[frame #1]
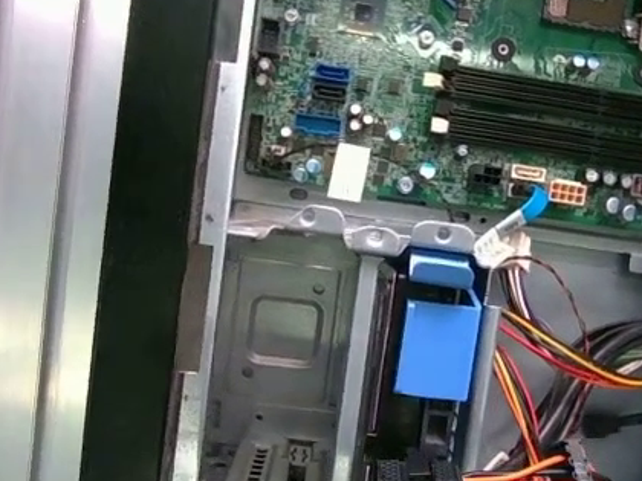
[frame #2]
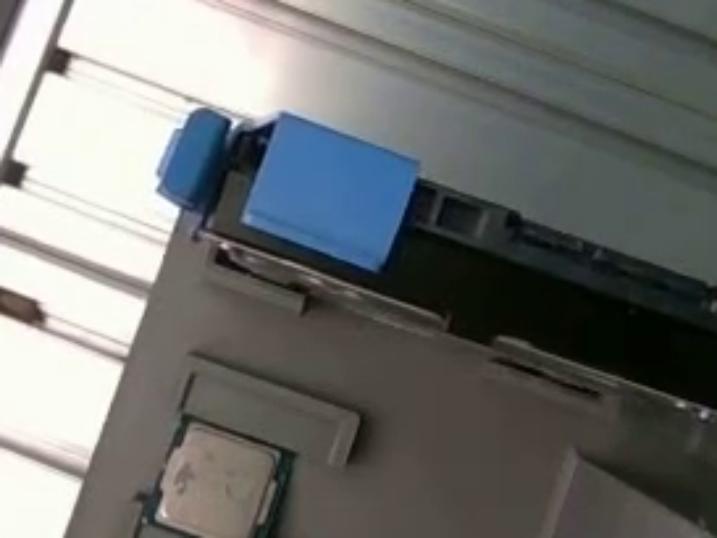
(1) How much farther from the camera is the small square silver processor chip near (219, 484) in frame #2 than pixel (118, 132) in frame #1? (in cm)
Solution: 17.3
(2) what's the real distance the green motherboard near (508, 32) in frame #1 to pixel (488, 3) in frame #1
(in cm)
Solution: 1.7
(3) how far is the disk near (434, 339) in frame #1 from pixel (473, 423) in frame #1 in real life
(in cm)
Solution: 3.1
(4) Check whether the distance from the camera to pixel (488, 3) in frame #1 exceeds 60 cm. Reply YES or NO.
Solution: NO
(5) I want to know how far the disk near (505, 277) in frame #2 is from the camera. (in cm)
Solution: 18.3
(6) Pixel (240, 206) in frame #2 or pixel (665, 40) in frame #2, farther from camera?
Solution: pixel (665, 40) in frame #2
